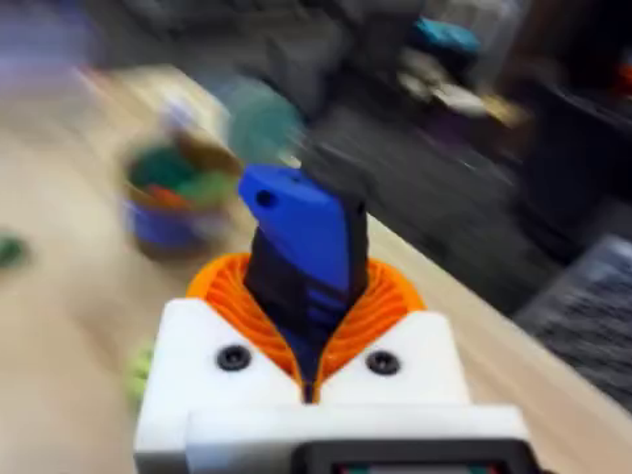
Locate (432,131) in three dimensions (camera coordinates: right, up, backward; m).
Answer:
(0.740, 0.677, -3.093)

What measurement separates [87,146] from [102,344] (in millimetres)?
385

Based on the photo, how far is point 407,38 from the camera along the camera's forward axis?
1753mm

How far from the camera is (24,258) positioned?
1.685 feet

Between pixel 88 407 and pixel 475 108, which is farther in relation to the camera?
pixel 475 108

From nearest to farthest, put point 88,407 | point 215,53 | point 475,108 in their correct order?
point 88,407 → point 475,108 → point 215,53

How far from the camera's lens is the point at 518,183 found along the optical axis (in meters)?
1.759

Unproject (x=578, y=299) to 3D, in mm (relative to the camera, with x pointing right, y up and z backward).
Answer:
(799, -190, -1503)

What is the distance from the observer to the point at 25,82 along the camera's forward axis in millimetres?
749

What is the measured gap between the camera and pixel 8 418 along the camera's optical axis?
1.242ft

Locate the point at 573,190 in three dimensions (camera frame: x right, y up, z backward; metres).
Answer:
(0.805, 0.147, -1.541)

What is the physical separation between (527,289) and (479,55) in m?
1.954

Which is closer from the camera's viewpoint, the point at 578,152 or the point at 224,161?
the point at 224,161

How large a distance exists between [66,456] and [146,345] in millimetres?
118

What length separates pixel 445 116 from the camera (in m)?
3.026

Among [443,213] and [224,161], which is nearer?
[224,161]

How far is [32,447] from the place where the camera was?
366 mm

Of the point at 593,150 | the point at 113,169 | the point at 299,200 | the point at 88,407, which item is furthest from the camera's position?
the point at 593,150

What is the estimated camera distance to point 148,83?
36.79 inches

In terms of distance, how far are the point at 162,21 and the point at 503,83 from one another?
2443 millimetres

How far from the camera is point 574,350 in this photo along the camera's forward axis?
4.930 feet

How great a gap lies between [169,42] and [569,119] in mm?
2892

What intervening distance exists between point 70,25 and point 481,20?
315.3 centimetres
